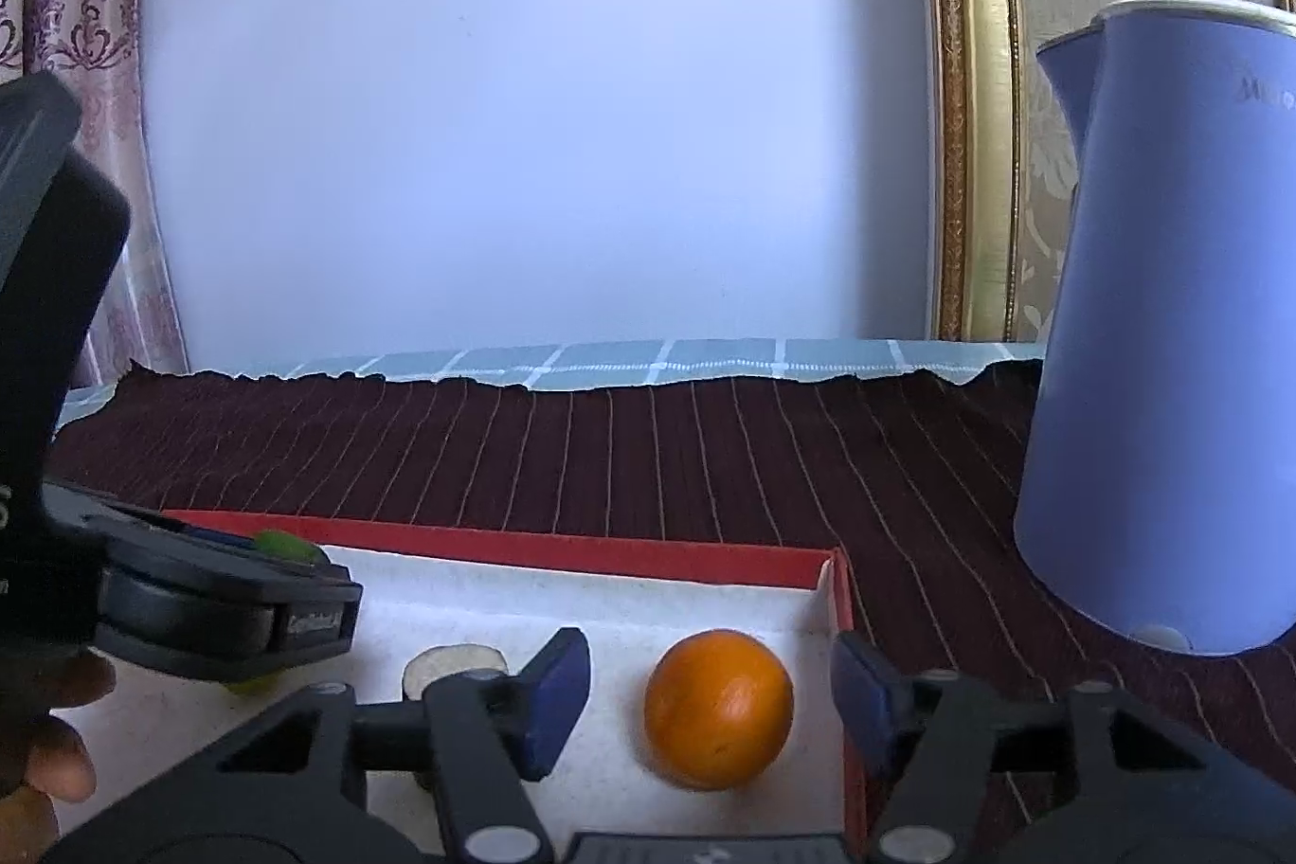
What would you say the width of the orange @ (715, 696) is?
A) 4 centimeters
B) 5 centimeters
-> A) 4 centimeters
Where along the depth axis is the orange @ (715, 696), counting from the camera?
A) 16 centimeters
B) 2 centimeters
C) 4 centimeters
D) 8 centimeters
-> A) 16 centimeters
